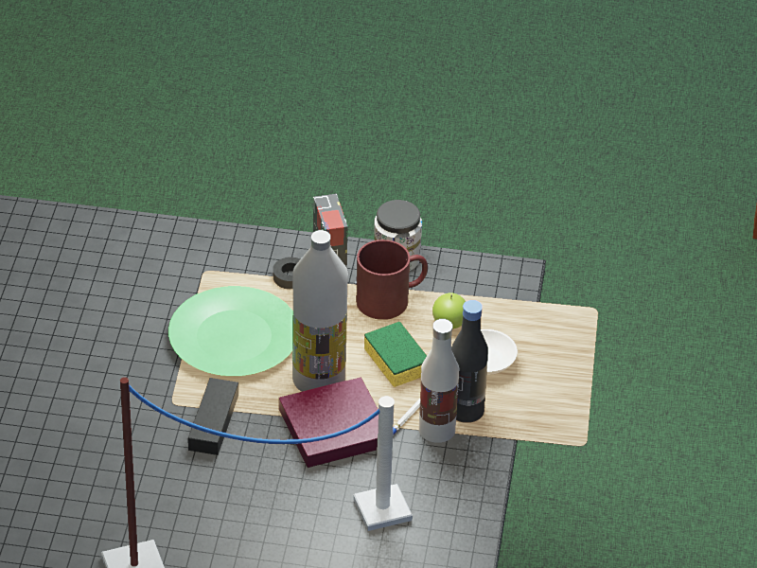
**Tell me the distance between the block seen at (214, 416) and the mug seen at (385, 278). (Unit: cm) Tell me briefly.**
Roughly 39 centimeters in a straight line.

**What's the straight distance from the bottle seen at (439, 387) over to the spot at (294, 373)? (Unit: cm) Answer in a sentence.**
It comes to 28 centimeters.

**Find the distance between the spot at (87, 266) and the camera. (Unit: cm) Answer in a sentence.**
It's about 471 centimeters away.

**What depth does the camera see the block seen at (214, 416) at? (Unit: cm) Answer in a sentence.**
The camera is 441 centimeters from the block seen at (214, 416).

